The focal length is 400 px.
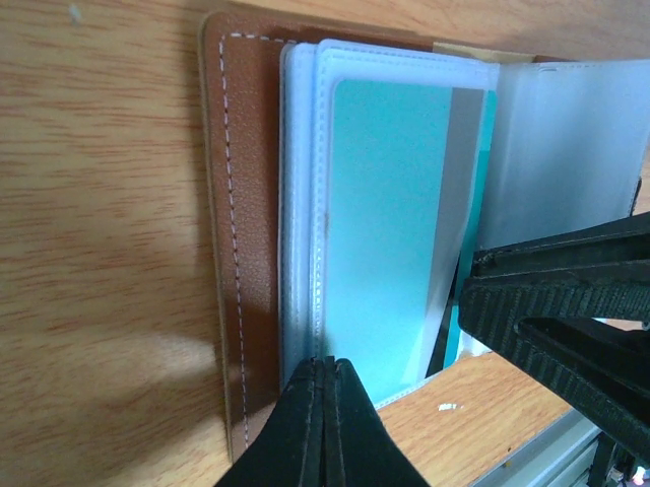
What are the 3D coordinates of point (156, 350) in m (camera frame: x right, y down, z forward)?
(-0.033, 0.022, 0.080)

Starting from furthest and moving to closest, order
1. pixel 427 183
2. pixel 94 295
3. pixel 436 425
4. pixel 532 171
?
pixel 436 425, pixel 532 171, pixel 427 183, pixel 94 295

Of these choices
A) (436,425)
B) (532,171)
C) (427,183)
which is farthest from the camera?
(436,425)

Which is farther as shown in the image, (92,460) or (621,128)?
(621,128)

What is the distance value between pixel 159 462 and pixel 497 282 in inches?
3.65

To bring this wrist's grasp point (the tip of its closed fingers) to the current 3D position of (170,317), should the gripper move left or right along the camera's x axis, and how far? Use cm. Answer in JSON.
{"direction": "left", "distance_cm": 3.1}

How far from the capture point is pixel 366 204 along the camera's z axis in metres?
0.089

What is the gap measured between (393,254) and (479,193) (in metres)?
0.034

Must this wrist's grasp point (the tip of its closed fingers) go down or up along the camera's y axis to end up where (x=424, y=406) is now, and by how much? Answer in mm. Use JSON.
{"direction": "down", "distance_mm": 27}

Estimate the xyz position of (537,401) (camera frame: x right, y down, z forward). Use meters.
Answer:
(0.117, 0.087, 0.213)

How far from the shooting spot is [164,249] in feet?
0.249

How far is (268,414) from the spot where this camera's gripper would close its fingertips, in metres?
0.017

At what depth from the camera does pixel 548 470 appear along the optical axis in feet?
0.828

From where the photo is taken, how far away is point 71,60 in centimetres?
6.0

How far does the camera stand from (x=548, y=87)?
0.111 meters

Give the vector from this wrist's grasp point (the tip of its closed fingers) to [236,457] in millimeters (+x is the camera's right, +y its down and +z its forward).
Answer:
(-22, 20, 3)

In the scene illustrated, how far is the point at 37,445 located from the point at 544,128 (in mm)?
144

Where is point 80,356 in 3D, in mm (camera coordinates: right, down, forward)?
(-44, 21, 72)

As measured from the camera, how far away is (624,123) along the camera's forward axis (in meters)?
0.127

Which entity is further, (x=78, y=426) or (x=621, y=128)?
(x=621, y=128)

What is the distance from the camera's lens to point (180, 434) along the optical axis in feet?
0.291

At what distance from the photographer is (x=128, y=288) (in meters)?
0.074

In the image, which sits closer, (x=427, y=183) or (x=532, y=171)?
(x=427, y=183)

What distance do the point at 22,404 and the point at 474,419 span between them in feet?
0.547

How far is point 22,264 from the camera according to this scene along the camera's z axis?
0.208ft

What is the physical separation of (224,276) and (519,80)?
9.2 cm
